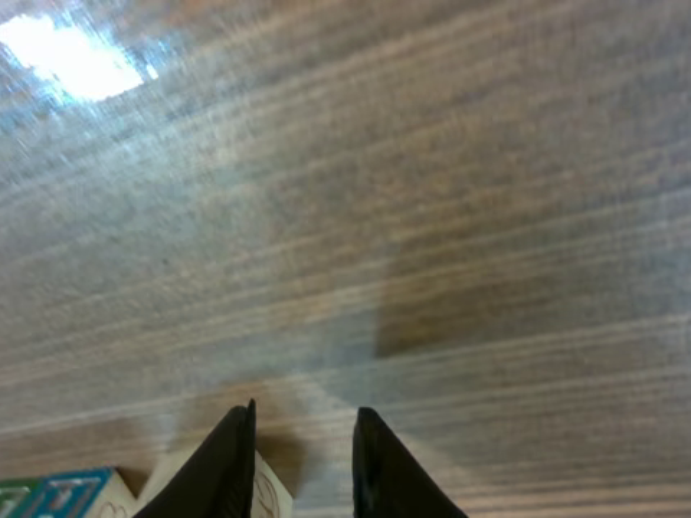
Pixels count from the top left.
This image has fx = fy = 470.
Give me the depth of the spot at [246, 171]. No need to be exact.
Approximately 0.10m.

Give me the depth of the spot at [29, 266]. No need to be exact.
Approximately 0.11m.

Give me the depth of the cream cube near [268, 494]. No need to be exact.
Approximately 0.13m.

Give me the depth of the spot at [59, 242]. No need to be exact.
Approximately 0.11m.

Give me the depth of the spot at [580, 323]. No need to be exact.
Approximately 0.10m.

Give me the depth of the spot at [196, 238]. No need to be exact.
Approximately 0.10m.

